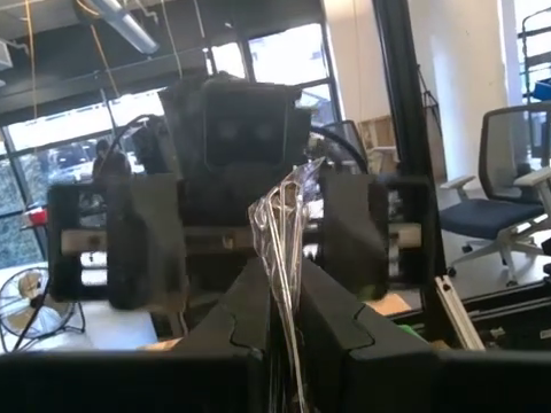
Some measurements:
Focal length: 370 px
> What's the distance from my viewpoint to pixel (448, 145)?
4.4 metres
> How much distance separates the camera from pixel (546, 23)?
4.2 metres
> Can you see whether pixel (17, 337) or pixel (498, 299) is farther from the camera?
pixel (17, 337)
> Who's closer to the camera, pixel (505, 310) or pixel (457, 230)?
pixel (505, 310)
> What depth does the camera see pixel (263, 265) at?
0.1 metres
